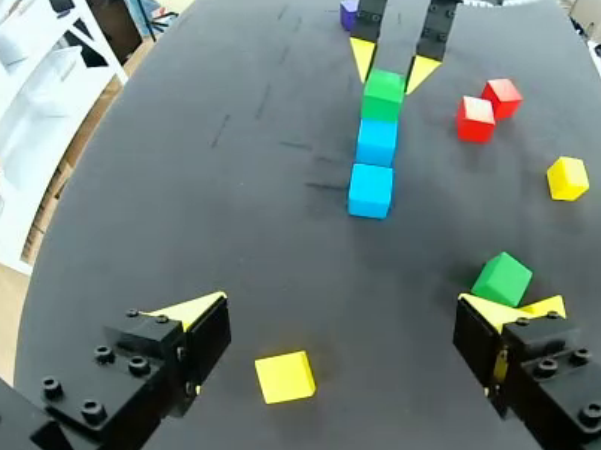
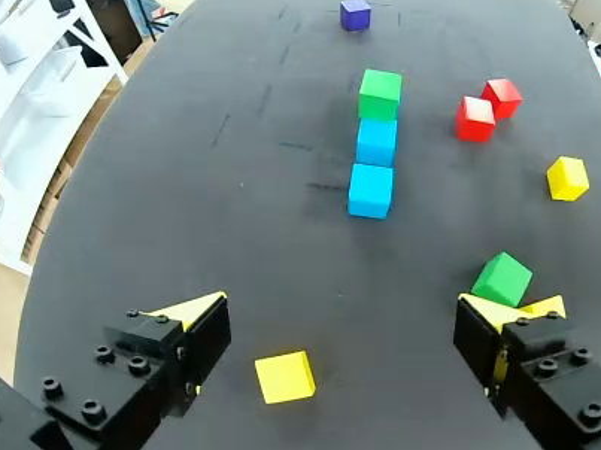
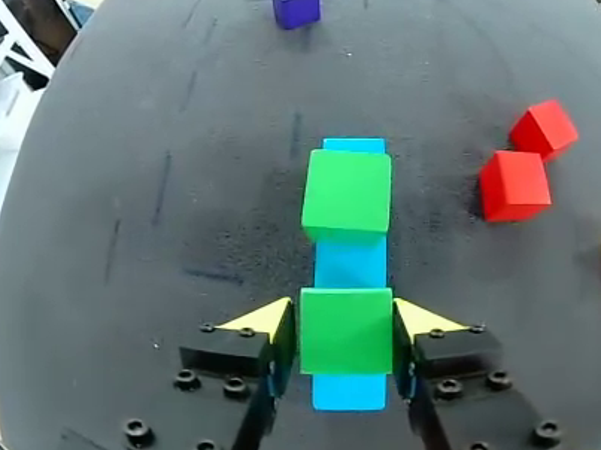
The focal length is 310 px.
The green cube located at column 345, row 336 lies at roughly 9.7 centimeters from the camera.
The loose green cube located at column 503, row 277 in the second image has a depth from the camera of 18.4 centimeters.
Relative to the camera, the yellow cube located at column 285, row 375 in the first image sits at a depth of 18.2 centimeters.
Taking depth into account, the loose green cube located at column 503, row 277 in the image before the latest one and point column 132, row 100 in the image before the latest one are 42.7 centimeters apart.
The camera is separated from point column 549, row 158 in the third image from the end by 24.0 centimeters.
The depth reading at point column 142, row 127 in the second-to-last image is 31.0 centimeters.
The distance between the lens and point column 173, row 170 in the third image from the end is 28.2 centimeters.
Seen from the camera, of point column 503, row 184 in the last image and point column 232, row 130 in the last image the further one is point column 232, row 130 in the last image.
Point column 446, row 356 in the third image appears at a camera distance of 6.6 centimeters.
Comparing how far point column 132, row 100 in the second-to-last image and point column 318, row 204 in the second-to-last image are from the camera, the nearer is point column 318, row 204 in the second-to-last image.
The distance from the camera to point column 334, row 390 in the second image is 20.1 centimeters.
